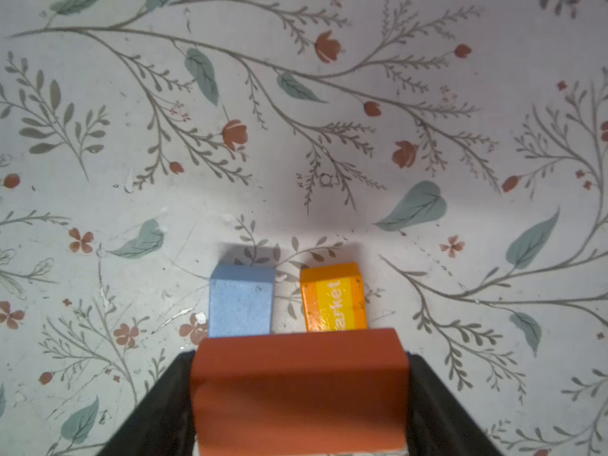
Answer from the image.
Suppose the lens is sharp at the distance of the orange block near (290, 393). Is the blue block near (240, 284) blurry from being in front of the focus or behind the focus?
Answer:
Behind the focus.
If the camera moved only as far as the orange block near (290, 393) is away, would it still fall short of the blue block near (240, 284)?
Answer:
Yes.
